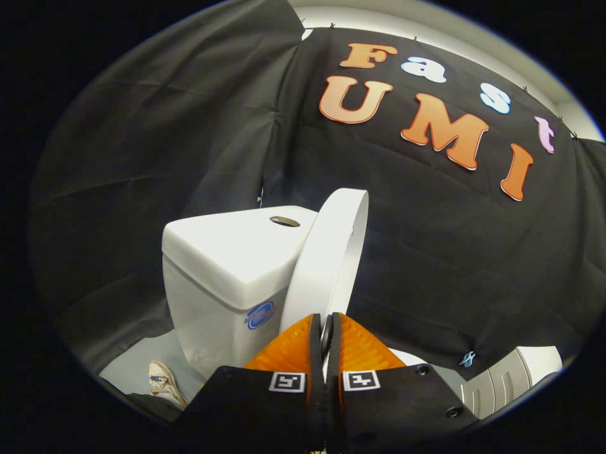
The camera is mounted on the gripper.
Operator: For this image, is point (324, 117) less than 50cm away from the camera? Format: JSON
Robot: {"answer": false}
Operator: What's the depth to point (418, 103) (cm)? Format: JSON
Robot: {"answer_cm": 74.2}
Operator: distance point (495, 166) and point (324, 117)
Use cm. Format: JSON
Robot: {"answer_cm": 95.2}
